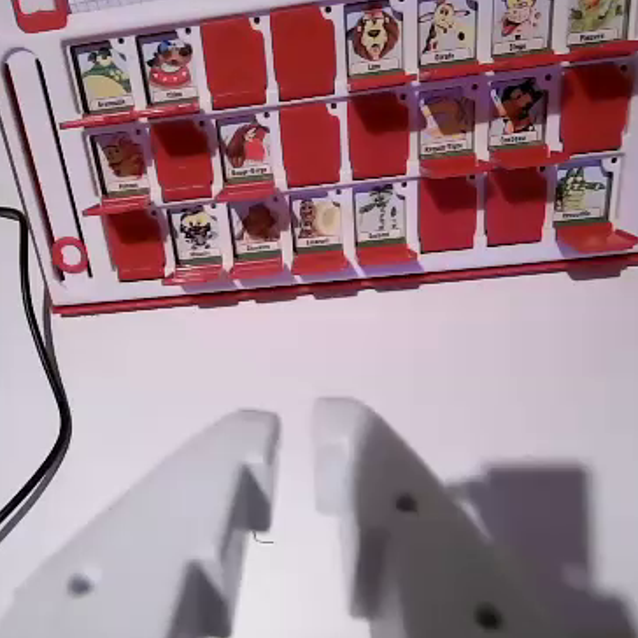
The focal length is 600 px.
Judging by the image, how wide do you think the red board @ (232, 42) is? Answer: 27 millimeters
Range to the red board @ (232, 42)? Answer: 269 millimeters
